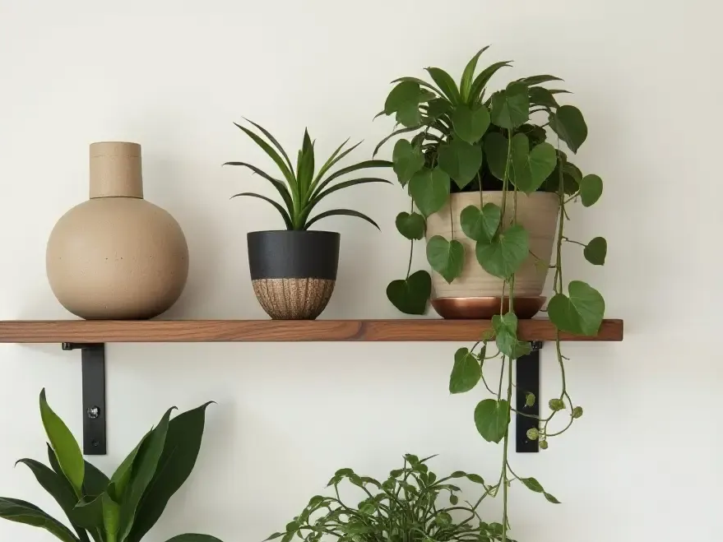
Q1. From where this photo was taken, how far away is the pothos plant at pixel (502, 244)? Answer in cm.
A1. 187.2 cm.

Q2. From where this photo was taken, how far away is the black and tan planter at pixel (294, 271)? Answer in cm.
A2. 194.5 cm.

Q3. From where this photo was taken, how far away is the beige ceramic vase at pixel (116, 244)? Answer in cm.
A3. 194.8 cm.

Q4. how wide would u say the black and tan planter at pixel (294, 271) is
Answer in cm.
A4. It's about 10.8 cm across.

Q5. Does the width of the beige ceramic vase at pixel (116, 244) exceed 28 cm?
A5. no

